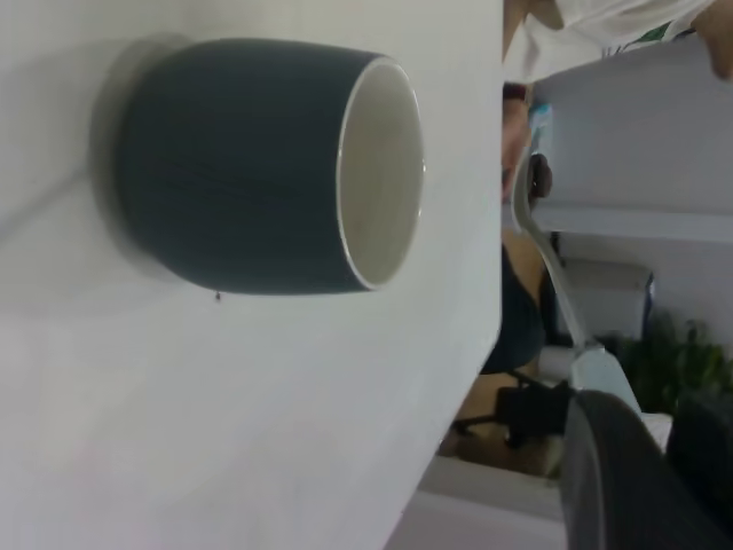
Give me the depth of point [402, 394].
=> approx. 573 mm
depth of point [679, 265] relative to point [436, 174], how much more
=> approx. 2043 mm
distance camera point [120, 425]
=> approx. 274 mm
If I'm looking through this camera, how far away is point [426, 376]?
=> approx. 628 mm
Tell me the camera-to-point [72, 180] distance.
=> approx. 243 mm
